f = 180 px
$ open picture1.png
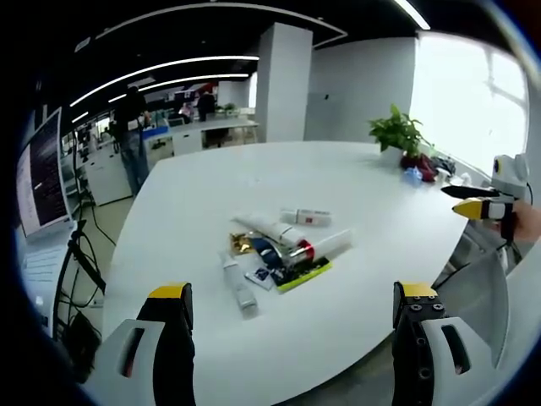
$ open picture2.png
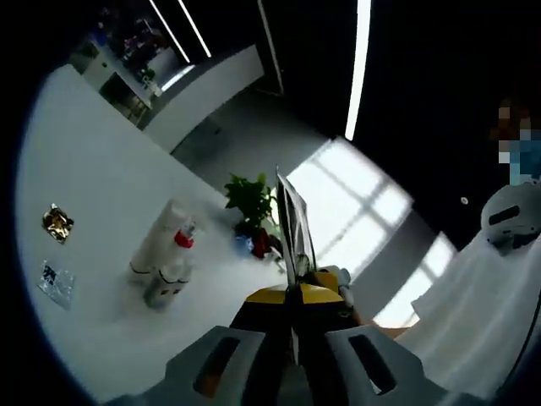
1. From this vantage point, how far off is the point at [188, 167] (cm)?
Somewhere near 286.4 cm.
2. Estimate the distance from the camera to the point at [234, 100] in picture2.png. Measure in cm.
That's 317.0 cm.
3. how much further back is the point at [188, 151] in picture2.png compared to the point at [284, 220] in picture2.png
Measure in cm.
The point at [188, 151] in picture2.png sits 277.9 cm further back.
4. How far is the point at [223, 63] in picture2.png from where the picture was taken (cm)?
186.9 cm.
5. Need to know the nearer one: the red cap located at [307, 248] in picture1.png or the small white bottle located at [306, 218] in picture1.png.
Should be the red cap.
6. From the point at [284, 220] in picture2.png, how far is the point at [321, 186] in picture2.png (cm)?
It comes to 246.4 cm.
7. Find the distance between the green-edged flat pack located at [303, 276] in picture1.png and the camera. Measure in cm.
It's roughly 30.5 cm from the lens.
